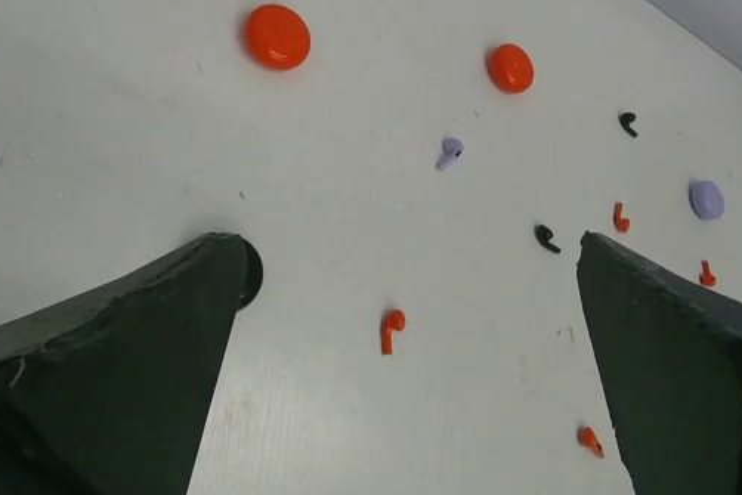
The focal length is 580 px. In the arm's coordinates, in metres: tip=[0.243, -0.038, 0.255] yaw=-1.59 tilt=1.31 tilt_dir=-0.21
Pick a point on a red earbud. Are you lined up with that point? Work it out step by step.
Red earbud: pixel (392, 328)
Where the gripper would land if lowered straight down: (168, 323)
Error right in the picture ≈ 0.152 m
Error up in the picture ≈ 0.008 m
Picture right, in the arm's axes = (cos(yaw), sin(yaw)) = (cos(-1.59), sin(-1.59)) = (-0.019, -1.000)
Picture up, in the arm's axes = (-sin(yaw), cos(yaw)) = (1.000, -0.019)
Move = error right · picture right + error up · picture up = 0.152 · (-0.019, -1.000) + 0.008 · (1.000, -0.019) = (0.005, -0.152) m
Target = tip + move = (0.243, -0.038) + (0.005, -0.152) = (0.248, -0.190) m
Length of the move = √(0.005² + (-0.152)²) = 0.152 m
Lined up (within 0.02 m)? 0.152 ≥ 0.02, so no
